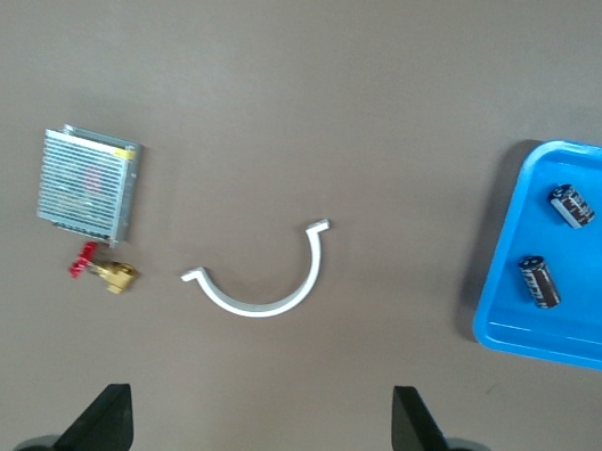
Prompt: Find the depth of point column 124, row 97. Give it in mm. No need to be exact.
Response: Approximately 539 mm.

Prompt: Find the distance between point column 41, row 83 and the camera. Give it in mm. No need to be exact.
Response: Approximately 539 mm.

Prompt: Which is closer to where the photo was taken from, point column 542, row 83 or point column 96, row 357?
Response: Point column 542, row 83.

